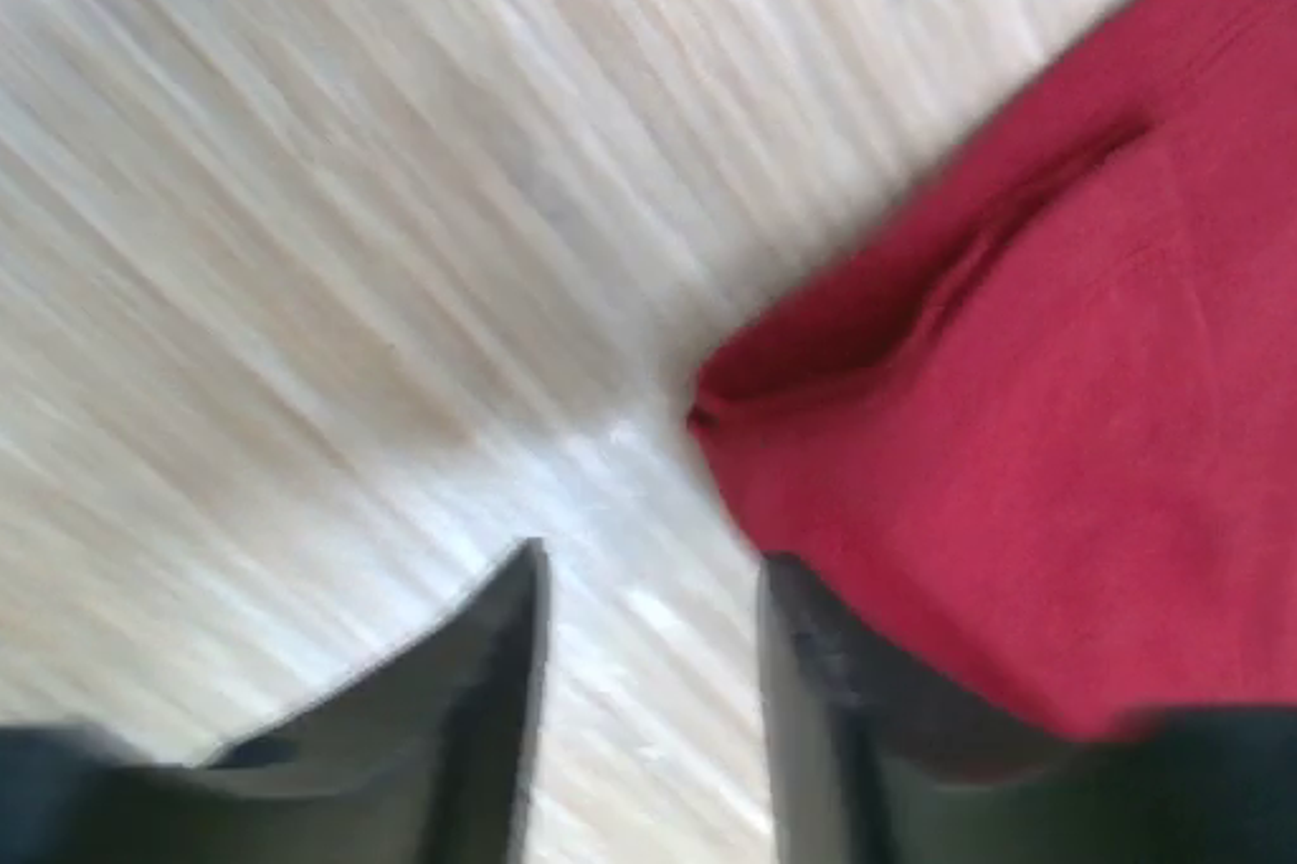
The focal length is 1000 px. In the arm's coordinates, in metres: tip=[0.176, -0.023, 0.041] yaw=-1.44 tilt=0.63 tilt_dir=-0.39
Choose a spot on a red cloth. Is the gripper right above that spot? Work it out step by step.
Red cloth: at (1126, 429)
Spot straight below the gripper: (594, 494)
Gap right in the image ≈ 0.116 m
Gap up in the image ≈ 0.001 m
Image right, in the arm's axes = (cos(yaw), sin(yaw)) = (cos(-1.44), sin(-1.44)) = (0.130, -0.991)
Image up, in the arm's axes = (-sin(yaw), cos(yaw)) = (0.991, 0.130)
Move = gap right × image right + gap up × image up = 0.116 × (0.130, -0.991) + 0.001 × (0.991, 0.130) = (0.016, -0.115) m
New position = tip + move = (0.176, -0.023) + (0.016, -0.115) = (0.192, -0.138) m
Length of the move = √(0.016² + (-0.115)²) = 0.116 m
Lined up (within 0.02 m)? 0.116 ≥ 0.02, so no
